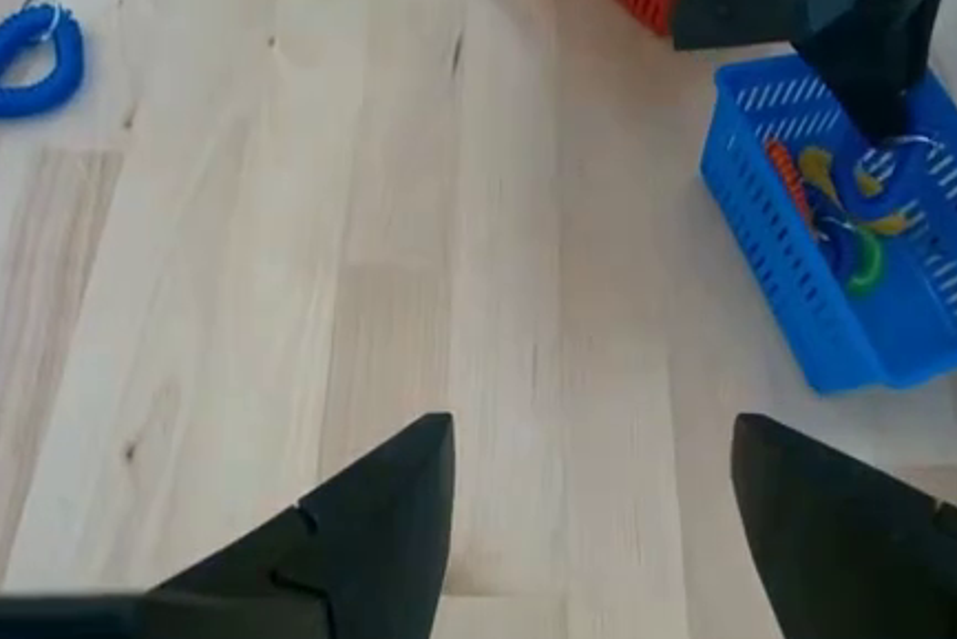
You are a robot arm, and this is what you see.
From the fingertips, the distance to the blue coil comes to 33 cm.
